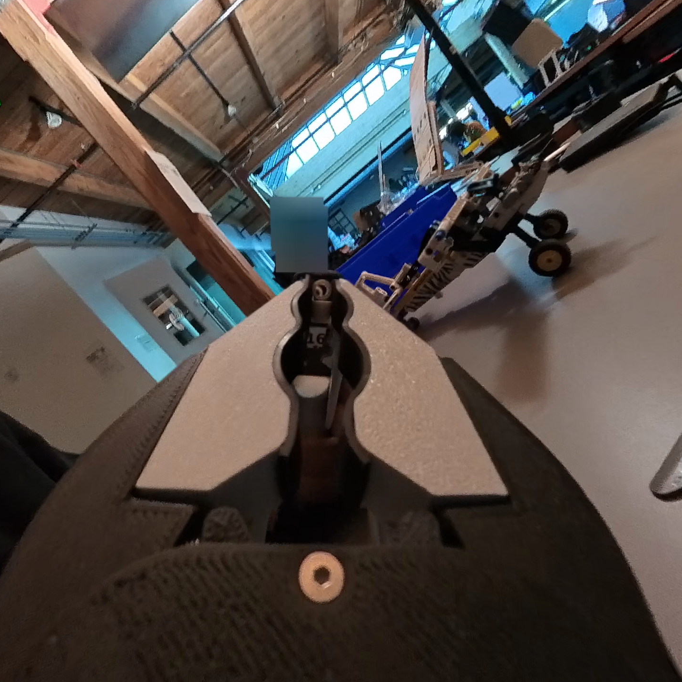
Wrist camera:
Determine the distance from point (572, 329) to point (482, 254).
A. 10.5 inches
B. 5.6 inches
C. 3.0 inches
B. 5.6 inches
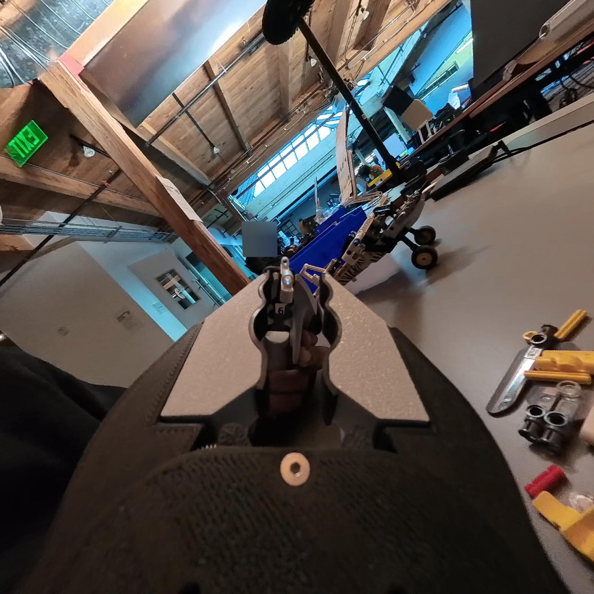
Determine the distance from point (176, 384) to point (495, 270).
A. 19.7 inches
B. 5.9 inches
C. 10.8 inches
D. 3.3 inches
C. 10.8 inches
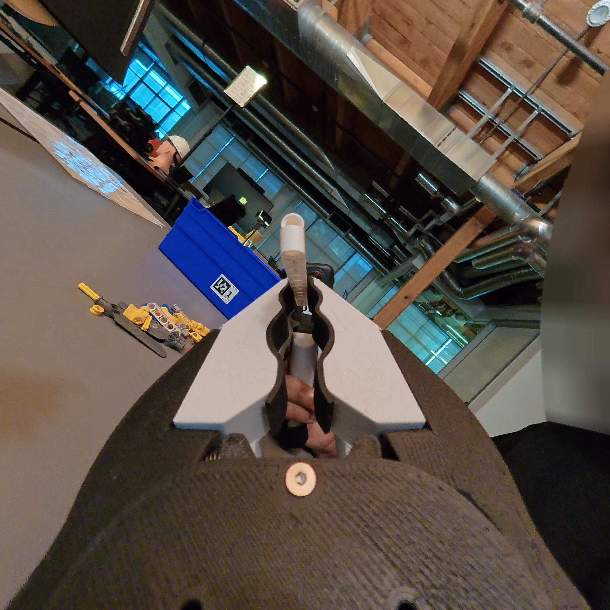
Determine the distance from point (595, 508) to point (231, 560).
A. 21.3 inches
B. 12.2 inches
B. 12.2 inches
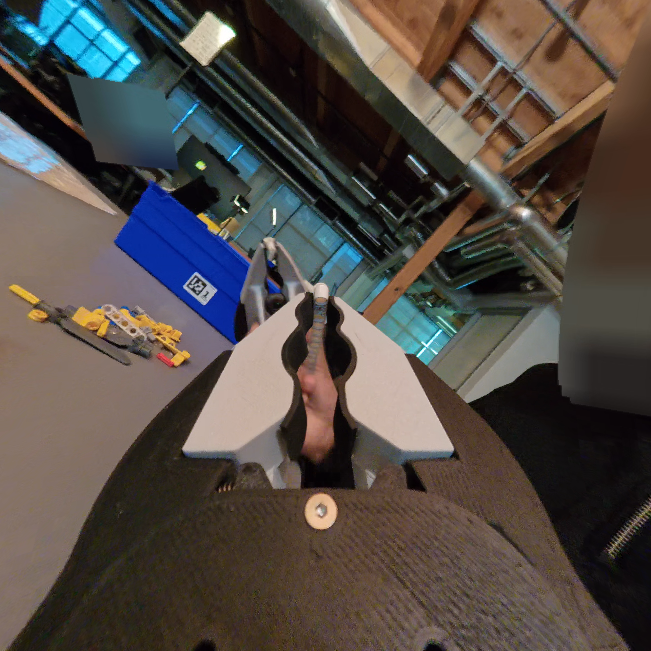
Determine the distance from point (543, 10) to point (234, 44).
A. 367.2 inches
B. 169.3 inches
B. 169.3 inches
